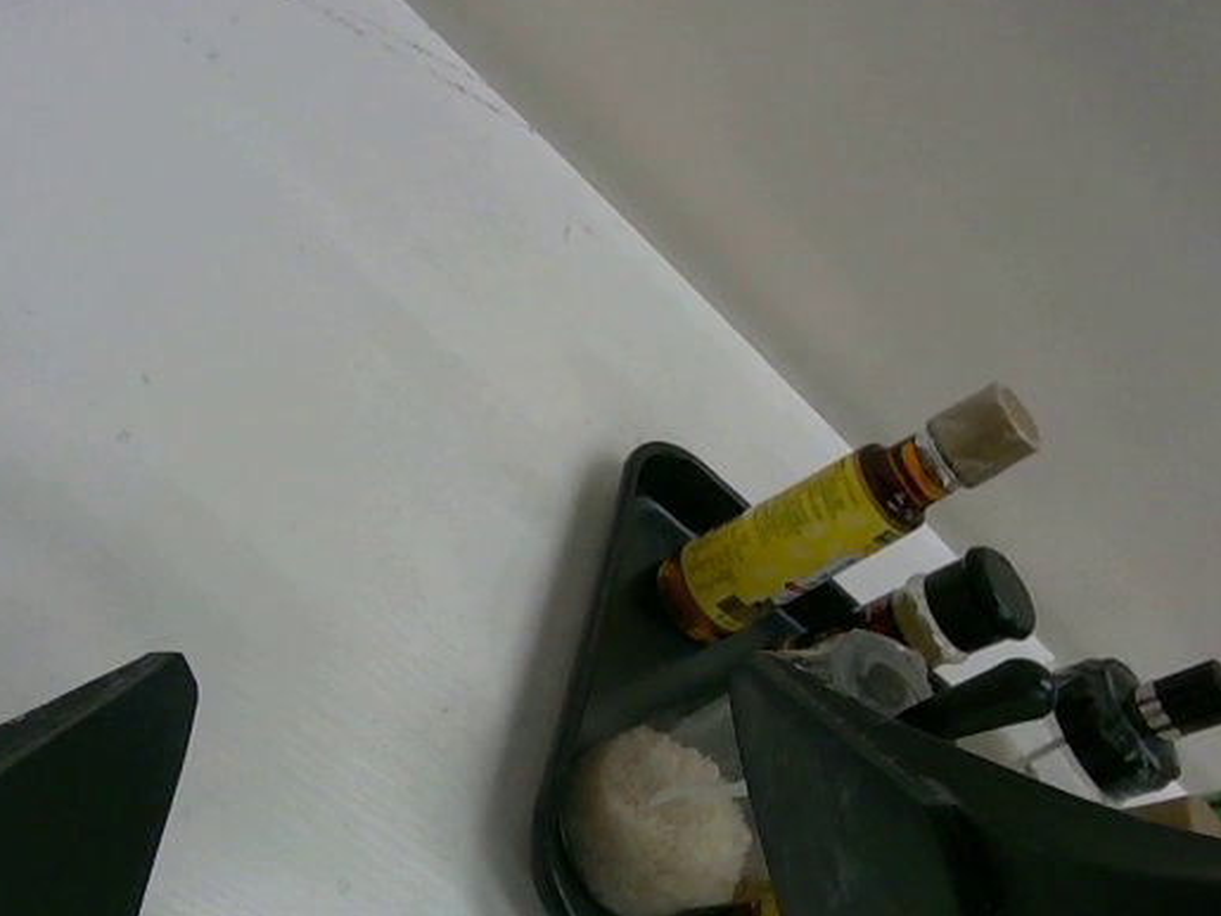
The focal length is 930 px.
Q1. Before the grasp: does the black cap @ (982, 606) fit within a 0.081 m grip aperture? (yes/no)
A1. Yes.

Q2. What is the length of the amber yellow-labelled bottle @ (840, 516) at its widest or tallest, whichever is longer, in metres?
A2. 0.151 m.

Q3. How wide is the amber yellow-labelled bottle @ (840, 516) where the fingers would close on it, in metres?
A3. 0.035 m.

